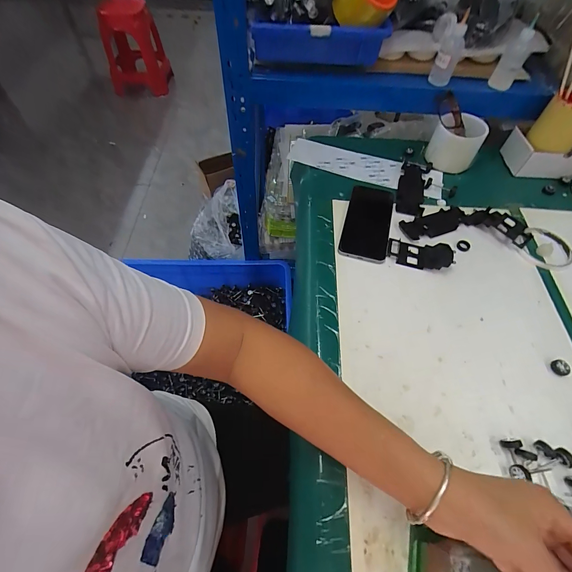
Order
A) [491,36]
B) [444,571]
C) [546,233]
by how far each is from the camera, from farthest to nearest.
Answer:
[491,36] → [546,233] → [444,571]

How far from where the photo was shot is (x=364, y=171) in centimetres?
59.7

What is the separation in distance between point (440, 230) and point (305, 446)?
0.396 m

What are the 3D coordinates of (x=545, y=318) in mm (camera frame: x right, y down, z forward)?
(369, 47, 441)

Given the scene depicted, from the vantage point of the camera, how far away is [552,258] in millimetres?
494

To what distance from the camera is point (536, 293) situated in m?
0.463

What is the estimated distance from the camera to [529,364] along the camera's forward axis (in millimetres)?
401

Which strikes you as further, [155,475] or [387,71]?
[387,71]

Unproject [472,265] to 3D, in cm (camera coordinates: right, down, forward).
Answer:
(28.7, -3.1, 47.8)

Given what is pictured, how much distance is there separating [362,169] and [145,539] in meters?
0.607

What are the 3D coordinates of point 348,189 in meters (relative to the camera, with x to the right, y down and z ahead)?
(0.114, -0.177, 0.568)

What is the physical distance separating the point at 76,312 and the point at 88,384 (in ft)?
0.150

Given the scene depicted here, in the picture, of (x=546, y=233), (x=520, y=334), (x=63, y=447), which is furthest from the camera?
(x=546, y=233)

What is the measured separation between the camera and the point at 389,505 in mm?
315

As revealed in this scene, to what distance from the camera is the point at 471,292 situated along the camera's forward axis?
456mm

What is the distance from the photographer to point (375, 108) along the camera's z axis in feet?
2.126

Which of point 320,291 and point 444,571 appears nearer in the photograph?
point 444,571

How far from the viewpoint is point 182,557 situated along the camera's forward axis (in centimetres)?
30.1

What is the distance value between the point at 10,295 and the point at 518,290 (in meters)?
0.577

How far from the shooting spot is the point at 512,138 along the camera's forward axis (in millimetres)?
611

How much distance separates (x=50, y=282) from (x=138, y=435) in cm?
12.5

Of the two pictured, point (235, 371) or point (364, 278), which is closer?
point (235, 371)

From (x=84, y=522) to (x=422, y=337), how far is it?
0.392 metres
